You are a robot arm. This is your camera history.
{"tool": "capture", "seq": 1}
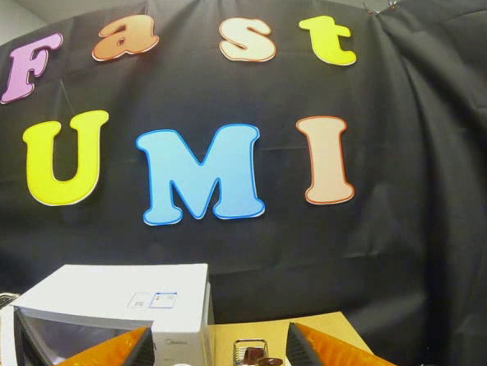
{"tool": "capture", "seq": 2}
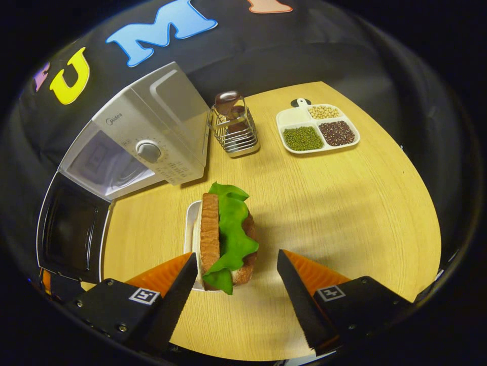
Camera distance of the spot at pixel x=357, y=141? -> 24.4 centimetres.
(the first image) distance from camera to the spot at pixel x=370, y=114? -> 82.7 centimetres.
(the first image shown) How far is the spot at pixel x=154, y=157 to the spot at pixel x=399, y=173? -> 79.2 centimetres.
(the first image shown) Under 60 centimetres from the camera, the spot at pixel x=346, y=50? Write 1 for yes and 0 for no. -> 0
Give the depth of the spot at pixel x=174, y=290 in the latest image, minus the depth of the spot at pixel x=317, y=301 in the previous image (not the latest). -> -68.9 centimetres.
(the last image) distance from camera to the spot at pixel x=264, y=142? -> 33.9 centimetres.
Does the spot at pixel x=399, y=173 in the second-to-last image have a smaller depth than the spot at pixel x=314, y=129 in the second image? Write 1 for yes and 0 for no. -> 0
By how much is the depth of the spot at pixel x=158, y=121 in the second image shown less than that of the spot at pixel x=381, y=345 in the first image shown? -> 48.1 centimetres.
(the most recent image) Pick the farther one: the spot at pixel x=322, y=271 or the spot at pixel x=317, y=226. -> The spot at pixel x=317, y=226.
